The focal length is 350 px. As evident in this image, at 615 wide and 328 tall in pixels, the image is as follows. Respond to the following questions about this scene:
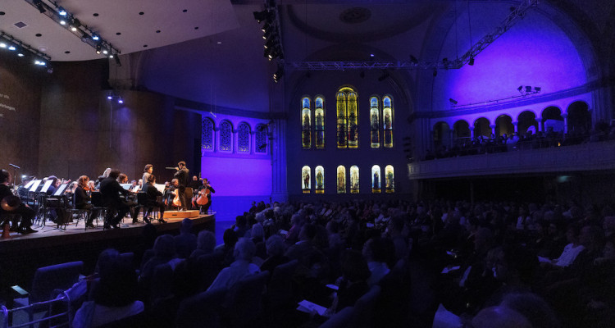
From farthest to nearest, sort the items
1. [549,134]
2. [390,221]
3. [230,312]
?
1. [549,134]
2. [390,221]
3. [230,312]

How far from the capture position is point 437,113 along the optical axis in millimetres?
22359

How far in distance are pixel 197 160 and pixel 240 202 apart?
494 cm

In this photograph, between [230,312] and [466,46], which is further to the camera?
[466,46]

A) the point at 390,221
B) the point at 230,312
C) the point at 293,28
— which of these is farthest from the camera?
the point at 293,28

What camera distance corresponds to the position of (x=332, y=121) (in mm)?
24344

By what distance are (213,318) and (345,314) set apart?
45.7 inches

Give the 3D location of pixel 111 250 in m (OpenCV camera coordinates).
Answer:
(-1.86, 0.82, 3.31)

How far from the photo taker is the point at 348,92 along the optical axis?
24.7 m

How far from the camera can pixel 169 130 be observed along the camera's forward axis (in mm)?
16281

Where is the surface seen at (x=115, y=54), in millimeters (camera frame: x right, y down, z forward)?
(-6609, -3762, 12000)

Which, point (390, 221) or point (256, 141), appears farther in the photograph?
point (256, 141)

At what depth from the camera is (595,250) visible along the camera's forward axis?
4.26 meters

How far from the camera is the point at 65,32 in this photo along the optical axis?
33.6ft

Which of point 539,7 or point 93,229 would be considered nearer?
point 93,229

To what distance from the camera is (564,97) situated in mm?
17062

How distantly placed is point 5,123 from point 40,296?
33.3 feet

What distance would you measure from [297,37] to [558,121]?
14.8 m

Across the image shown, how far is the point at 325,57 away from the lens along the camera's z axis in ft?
77.1

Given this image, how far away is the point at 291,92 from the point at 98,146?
12.6 meters

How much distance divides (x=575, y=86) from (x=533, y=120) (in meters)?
3.28

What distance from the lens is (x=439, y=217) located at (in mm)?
8398

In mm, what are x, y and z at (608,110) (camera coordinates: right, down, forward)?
(12629, -2251, 14633)
